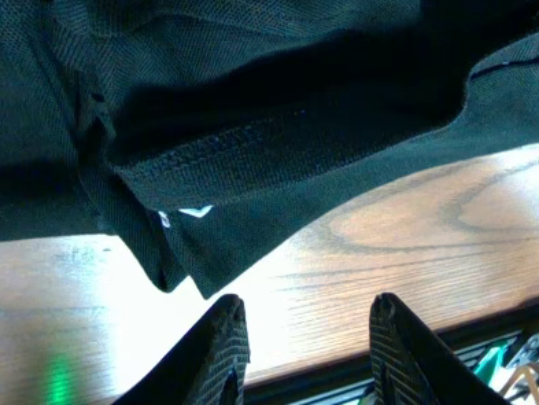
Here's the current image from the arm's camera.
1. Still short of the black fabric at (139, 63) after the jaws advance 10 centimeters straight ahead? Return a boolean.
false
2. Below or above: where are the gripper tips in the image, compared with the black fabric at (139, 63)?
below
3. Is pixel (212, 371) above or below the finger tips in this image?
below
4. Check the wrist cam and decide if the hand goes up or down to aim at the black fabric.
up
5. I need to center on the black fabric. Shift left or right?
left
